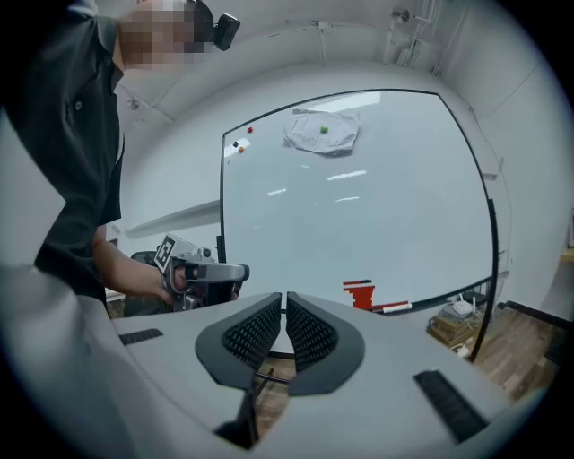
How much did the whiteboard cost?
I can't tell the whiteboard's price from a photo.
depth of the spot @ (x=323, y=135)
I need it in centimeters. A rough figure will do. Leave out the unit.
46
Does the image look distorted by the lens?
Yes, it has a strong fisheye look, with curved lines and dark corners.
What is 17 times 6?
17 times 6 is 102.
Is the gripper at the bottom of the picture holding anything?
No, nothing can be seen held between its dark jaws.
